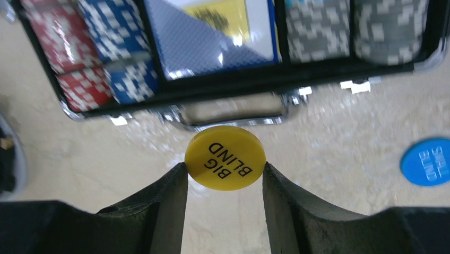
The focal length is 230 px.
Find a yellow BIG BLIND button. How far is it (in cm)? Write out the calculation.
Pixel: (225, 156)
Edges: (184, 158), (265, 158)
Size in the image = 265 − 184 = 81 px
Real size ≈ 4.9 cm
Distance from the camera = focal length × real size / size in the image = 230 × 4.9 / 81 = 13.9 cm
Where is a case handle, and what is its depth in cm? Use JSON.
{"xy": [244, 122], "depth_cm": 21.7}
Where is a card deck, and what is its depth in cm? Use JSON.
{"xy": [212, 32], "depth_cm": 16.7}
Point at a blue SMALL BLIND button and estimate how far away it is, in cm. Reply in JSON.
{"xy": [427, 161], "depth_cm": 20.8}
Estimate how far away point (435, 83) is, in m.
0.185
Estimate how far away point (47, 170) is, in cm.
28.5
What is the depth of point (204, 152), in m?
0.137
